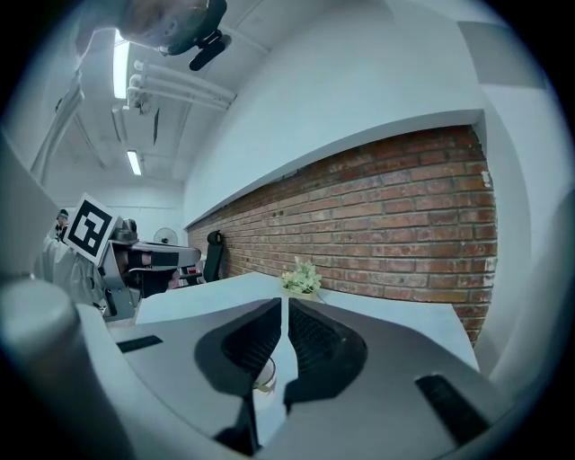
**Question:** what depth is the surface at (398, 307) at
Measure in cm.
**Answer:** 37.6 cm.

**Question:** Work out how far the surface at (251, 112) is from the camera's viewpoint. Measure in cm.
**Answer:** 94.0 cm.

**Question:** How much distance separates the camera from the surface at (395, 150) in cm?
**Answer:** 42.1 cm.

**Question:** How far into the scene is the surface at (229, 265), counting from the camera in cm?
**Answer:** 146.6 cm.

